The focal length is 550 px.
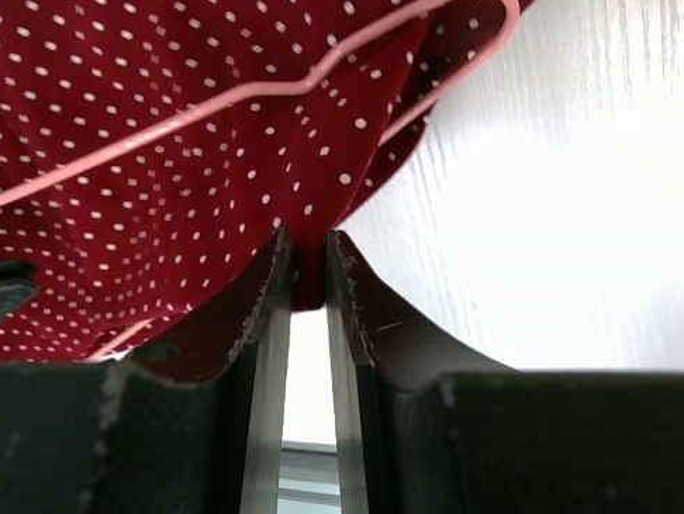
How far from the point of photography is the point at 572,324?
0.257 m

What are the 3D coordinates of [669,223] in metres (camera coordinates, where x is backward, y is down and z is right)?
(-0.232, -0.014, 0.132)

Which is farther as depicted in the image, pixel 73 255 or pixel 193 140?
pixel 73 255

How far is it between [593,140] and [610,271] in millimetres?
57

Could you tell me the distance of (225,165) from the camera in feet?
0.778

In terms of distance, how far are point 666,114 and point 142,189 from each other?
0.227 meters

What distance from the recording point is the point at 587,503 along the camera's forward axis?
33mm

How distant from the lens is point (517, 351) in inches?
10.59

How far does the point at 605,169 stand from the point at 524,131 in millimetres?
36

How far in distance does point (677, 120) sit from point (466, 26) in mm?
90

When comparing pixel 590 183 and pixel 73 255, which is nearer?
pixel 590 183

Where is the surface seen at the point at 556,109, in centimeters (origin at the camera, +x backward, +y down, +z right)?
(-23.0, -6.0, 8.7)

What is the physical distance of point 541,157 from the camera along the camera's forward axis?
23.7 centimetres

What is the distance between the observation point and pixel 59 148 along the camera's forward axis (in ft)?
0.884

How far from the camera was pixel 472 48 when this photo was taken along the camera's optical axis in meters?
0.204

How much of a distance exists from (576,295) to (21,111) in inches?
10.95

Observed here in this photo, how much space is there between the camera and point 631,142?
0.226 meters

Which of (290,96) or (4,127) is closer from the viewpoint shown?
(290,96)

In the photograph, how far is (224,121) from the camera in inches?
9.16

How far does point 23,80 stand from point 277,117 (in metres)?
0.134

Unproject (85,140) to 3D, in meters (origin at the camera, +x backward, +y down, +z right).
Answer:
(-0.264, -0.057, -0.126)
